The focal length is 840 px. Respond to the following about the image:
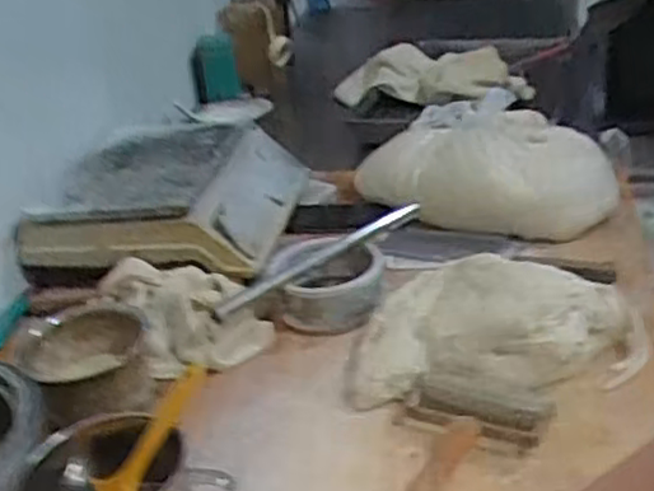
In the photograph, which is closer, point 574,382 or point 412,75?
point 574,382

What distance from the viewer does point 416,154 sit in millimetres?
1103

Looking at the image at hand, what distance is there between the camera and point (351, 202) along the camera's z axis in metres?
1.148

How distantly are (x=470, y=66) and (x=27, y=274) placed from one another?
30.38 inches

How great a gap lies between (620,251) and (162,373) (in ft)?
1.794

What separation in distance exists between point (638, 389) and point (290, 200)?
1.702ft

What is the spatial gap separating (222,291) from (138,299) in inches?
3.60

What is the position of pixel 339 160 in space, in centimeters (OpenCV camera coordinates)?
(2.2, -15.5, 154.9)

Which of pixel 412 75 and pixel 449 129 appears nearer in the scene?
pixel 449 129

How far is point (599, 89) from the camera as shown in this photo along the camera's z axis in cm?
233.4

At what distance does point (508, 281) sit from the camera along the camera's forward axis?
832mm

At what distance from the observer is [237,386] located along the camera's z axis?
0.837 meters

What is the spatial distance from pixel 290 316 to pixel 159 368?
0.504ft

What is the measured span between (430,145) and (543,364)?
39.5 centimetres

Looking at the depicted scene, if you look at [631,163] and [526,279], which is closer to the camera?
[526,279]

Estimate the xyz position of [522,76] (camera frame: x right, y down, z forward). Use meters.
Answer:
(0.359, -0.310, 1.563)

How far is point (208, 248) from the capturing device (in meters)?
1.013

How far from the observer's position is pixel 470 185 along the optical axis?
3.476ft

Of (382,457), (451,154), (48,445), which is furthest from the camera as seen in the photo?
(451,154)

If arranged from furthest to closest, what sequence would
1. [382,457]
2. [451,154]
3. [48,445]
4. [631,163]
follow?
[631,163]
[451,154]
[382,457]
[48,445]

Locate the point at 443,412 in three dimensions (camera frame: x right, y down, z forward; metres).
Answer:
(0.108, 0.156, 0.784)

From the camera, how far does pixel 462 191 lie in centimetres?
105.8

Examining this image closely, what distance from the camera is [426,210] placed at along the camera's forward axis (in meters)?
1.062
